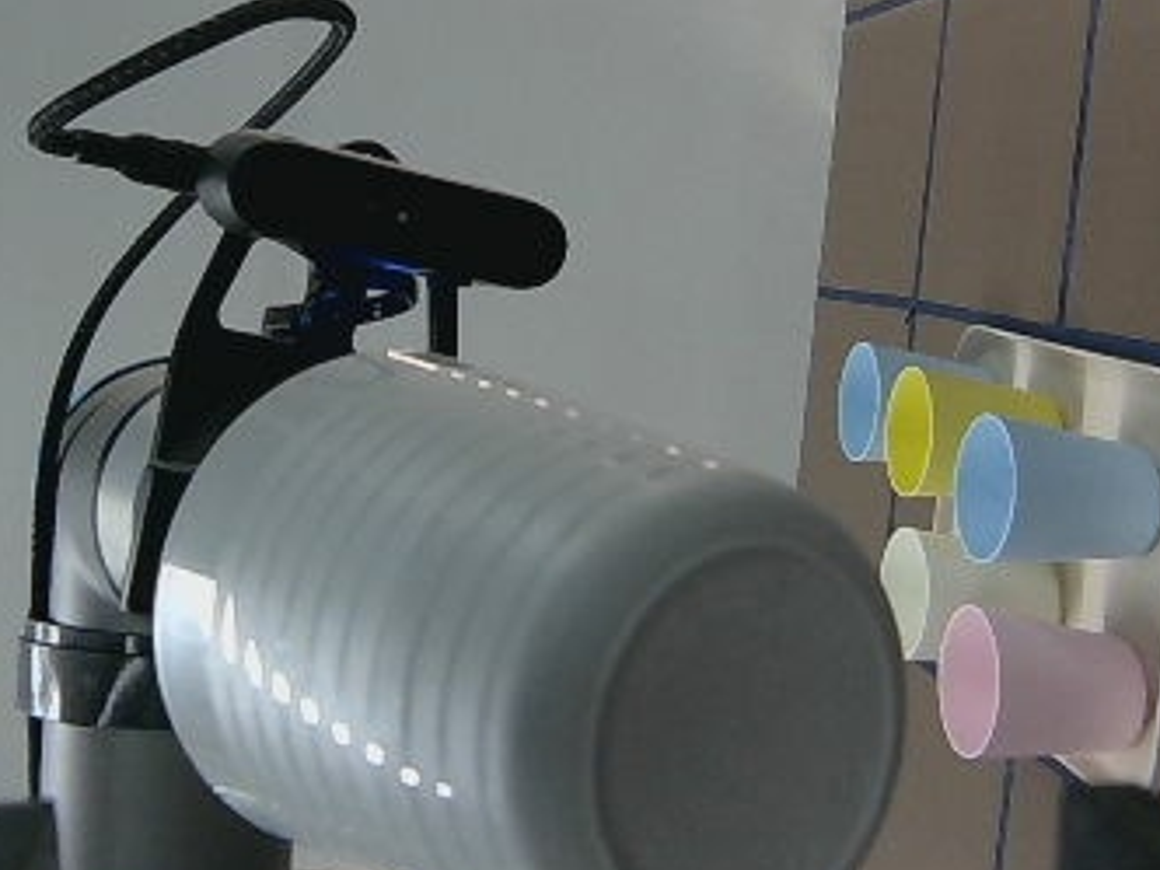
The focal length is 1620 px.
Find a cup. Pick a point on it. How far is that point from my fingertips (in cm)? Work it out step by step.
Where the fingertips would meet: at (549, 829), depth ~ 16.0 cm
Cup: at (1025, 690), depth ~ 79.5 cm
Forward = object depth - fingertip depth = 79.5 - 16.0 = 63.5 cm
Right of the fingertips ~ 28.0 cm
Down from the fingertips ~ 16.0 cm
Straight-line distance = sqrt(forward**2 + right**2 + down**2) = sqrt(63.5**2 + 28.0**2 + 16.0**2) = 71.2 cm
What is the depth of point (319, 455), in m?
0.251
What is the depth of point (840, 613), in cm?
20.3
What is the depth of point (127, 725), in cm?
43.8
